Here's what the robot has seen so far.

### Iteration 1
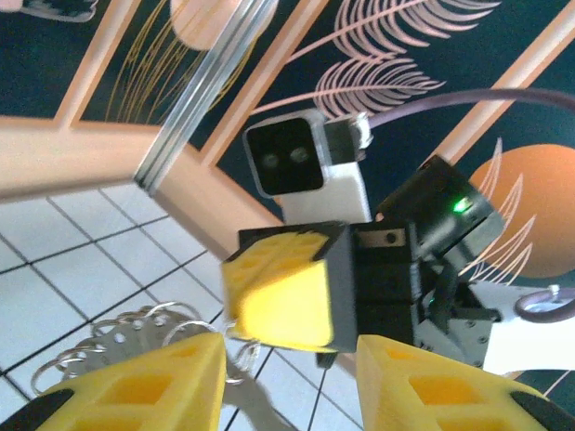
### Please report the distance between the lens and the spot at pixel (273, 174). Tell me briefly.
The spot at pixel (273, 174) sits about 0.212 m away.

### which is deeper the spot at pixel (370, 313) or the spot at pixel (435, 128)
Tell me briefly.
The more distant is the spot at pixel (435, 128).

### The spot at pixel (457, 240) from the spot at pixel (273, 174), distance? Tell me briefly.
Best guess: 0.136 m.


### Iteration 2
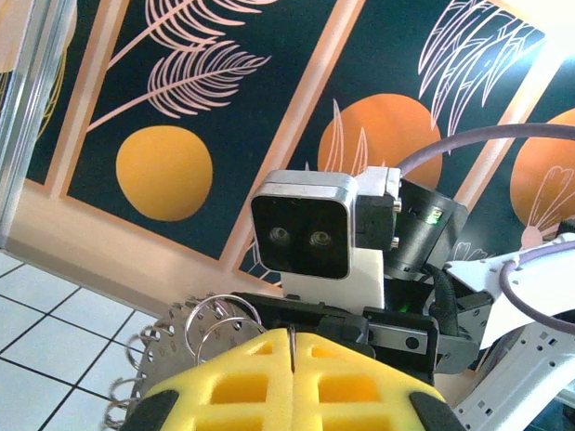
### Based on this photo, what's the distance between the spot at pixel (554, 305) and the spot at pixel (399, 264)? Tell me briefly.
roughly 0.196 m

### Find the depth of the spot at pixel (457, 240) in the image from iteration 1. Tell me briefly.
Approximately 0.250 m.

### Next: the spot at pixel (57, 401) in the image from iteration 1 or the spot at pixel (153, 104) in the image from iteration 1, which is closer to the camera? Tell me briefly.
The spot at pixel (57, 401) in the image from iteration 1 sits closer.

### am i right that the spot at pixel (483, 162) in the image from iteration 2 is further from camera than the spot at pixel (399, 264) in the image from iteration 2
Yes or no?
yes

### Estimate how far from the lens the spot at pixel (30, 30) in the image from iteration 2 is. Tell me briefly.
Close to 0.580 m.

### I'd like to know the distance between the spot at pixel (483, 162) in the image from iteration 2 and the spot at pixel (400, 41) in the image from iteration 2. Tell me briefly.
approx 0.266 m

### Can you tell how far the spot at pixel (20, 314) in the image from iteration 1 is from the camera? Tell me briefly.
Maybe 0.373 m.

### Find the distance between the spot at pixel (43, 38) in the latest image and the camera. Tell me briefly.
About 0.591 m from the camera.

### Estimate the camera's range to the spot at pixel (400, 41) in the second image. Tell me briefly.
Around 0.619 m.

